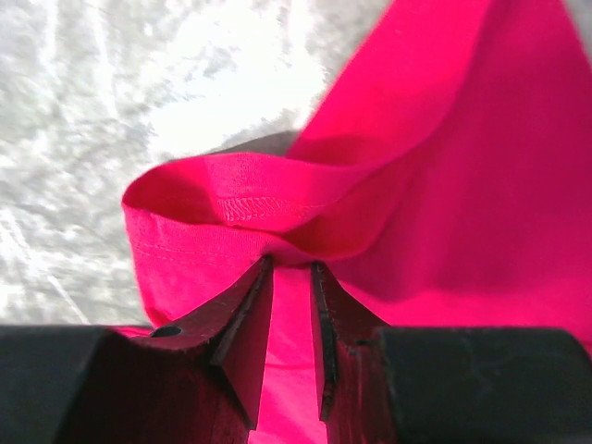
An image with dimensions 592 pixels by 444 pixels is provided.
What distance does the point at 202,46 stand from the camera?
12.3cm

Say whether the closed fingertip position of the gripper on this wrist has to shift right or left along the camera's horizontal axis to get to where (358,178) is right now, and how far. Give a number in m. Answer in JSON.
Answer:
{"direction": "right", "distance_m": 0.024}

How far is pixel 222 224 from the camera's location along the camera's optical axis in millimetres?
146

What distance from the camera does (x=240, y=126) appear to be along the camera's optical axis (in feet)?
0.435

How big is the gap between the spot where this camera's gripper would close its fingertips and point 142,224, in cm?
6.4

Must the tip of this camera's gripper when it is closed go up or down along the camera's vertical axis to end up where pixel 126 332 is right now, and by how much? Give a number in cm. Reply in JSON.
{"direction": "down", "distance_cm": 4.3}

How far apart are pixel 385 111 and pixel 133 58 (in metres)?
0.092

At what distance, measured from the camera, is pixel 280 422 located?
0.633ft

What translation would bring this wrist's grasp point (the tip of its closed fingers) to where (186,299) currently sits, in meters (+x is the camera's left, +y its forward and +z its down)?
(0.048, 0.017, 0.018)

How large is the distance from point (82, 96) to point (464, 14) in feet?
0.457

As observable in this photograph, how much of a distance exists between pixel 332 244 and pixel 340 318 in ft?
0.180

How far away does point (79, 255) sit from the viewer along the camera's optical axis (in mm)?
184

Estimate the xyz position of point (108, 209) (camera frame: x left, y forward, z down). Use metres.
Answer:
(0.089, 0.166, -0.005)

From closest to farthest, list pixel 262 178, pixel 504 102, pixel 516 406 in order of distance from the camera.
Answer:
1. pixel 516 406
2. pixel 504 102
3. pixel 262 178

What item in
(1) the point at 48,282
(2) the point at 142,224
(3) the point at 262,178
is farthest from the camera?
(1) the point at 48,282

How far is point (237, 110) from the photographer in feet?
0.427

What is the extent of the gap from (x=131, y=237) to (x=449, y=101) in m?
0.134

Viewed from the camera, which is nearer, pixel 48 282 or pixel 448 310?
pixel 448 310

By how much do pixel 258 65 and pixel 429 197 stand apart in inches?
2.88

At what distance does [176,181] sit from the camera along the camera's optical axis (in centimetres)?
14.5

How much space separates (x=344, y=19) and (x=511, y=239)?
91mm

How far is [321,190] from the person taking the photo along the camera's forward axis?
0.126 m

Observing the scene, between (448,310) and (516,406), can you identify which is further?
(448,310)

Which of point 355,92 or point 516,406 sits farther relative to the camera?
point 355,92

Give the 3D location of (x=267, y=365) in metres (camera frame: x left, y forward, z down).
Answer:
(0.017, 0.176, 0.071)

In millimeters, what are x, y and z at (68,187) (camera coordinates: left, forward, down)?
(108, 166, -15)

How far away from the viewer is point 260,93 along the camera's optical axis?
0.126 m
